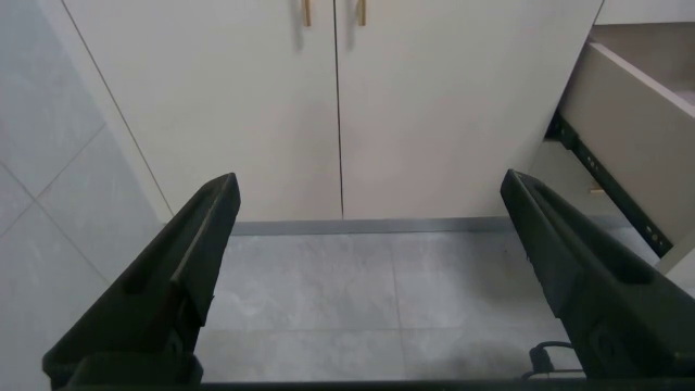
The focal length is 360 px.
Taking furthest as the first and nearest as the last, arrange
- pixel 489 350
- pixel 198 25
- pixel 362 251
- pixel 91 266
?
pixel 362 251
pixel 489 350
pixel 91 266
pixel 198 25

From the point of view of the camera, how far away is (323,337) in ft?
2.464

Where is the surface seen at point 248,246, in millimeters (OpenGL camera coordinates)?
(-258, -122, -932)

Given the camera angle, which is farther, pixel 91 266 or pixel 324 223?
pixel 324 223

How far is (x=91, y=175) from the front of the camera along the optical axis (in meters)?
0.618

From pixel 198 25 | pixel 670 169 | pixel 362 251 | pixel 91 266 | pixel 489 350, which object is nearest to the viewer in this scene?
pixel 670 169

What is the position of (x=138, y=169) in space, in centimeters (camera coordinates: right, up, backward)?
(-42.6, 6.1, -72.3)

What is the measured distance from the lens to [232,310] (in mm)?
792

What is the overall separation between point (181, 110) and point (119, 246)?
0.995ft

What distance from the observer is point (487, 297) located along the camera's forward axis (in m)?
0.818

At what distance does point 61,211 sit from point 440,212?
0.740 m

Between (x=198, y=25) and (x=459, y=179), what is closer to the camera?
(x=198, y=25)

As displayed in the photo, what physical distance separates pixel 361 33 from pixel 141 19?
333mm

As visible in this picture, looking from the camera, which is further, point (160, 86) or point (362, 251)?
point (362, 251)

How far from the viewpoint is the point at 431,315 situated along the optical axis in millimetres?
788

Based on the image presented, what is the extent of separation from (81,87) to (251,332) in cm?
55.5

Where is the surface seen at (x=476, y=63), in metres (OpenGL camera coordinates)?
(0.220, 0.231, -0.599)

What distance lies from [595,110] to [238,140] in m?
0.632

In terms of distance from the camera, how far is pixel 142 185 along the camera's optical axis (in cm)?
75.2

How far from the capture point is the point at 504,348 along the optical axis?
2.410 feet

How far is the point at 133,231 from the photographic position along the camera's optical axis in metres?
0.738

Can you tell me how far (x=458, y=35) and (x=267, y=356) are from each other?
693mm

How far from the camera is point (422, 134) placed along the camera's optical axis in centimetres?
69.5
